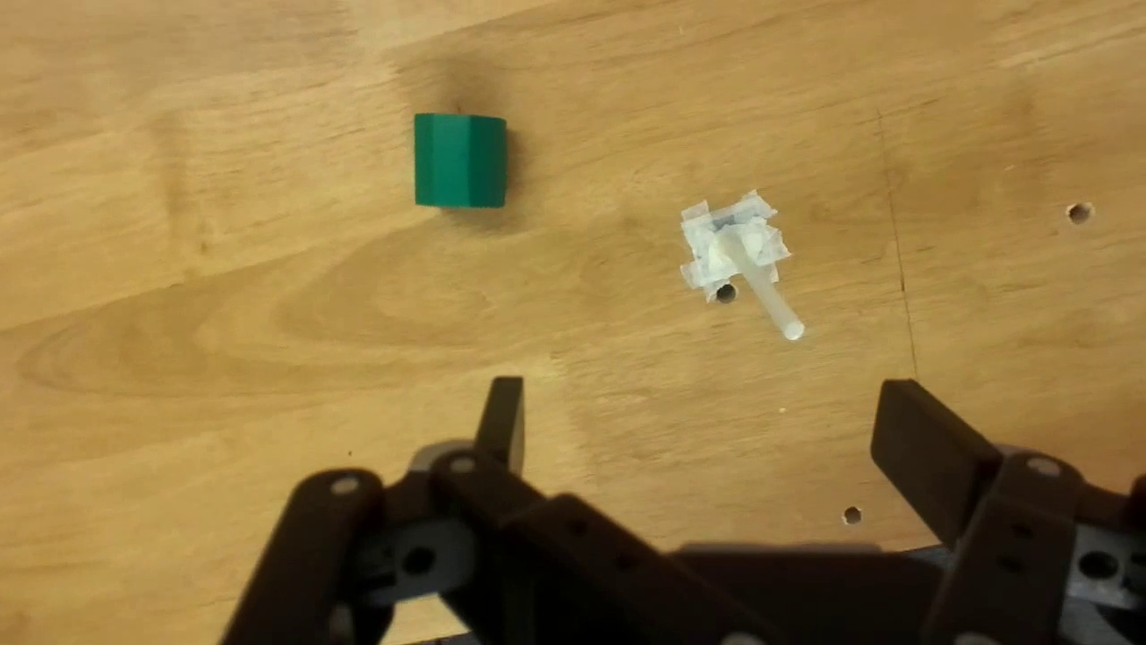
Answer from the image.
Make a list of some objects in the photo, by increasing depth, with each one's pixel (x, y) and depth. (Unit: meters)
green hexagonal block: [461, 159]; 0.268 m
white plastic peg: [758, 279]; 0.308 m

